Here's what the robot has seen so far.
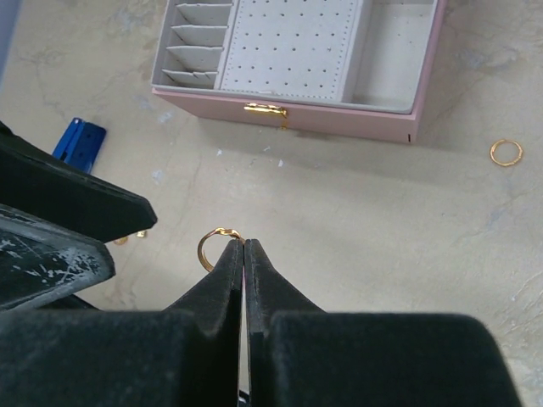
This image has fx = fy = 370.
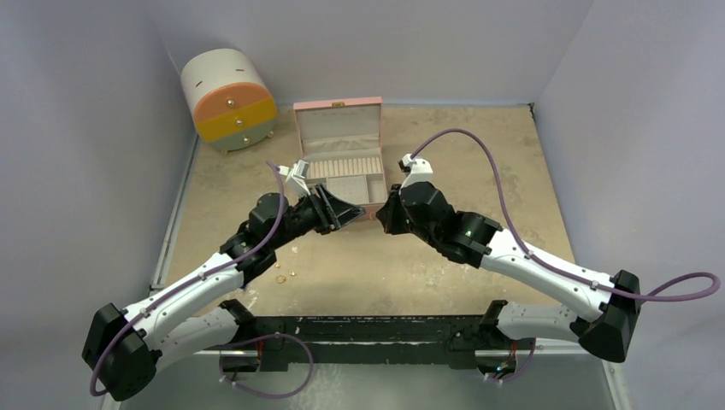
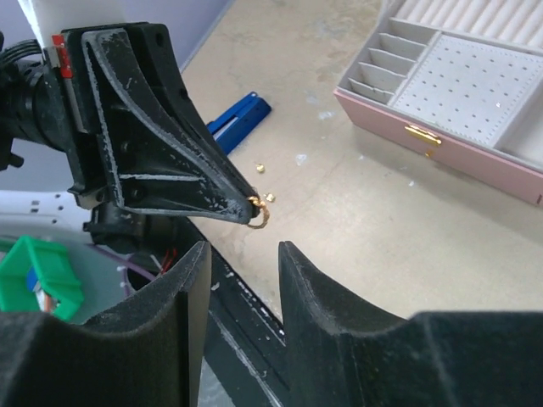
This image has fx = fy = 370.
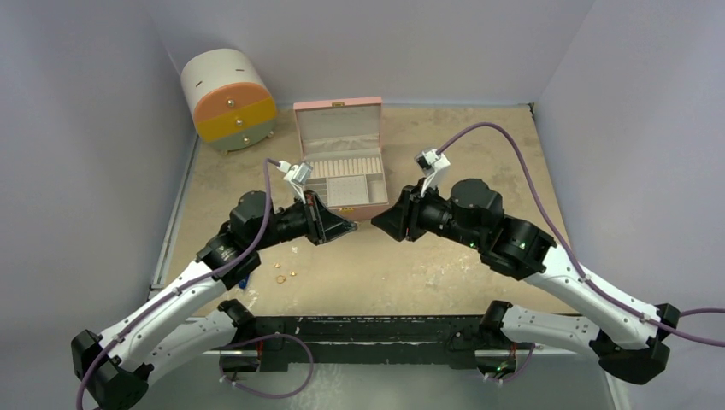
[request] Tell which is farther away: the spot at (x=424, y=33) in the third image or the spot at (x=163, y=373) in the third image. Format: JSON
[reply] {"value": "spot at (x=424, y=33) in the third image"}
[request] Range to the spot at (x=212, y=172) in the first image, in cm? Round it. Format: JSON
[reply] {"value_cm": 40}
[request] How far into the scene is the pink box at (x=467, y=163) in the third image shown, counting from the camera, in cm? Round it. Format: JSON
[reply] {"value_cm": 38}
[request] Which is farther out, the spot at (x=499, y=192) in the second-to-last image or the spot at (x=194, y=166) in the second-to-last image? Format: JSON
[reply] {"value": "spot at (x=499, y=192) in the second-to-last image"}
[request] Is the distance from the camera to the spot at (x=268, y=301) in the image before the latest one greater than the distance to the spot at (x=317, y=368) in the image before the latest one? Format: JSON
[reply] {"value": true}
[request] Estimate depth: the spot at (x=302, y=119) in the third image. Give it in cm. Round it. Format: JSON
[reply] {"value_cm": 54}
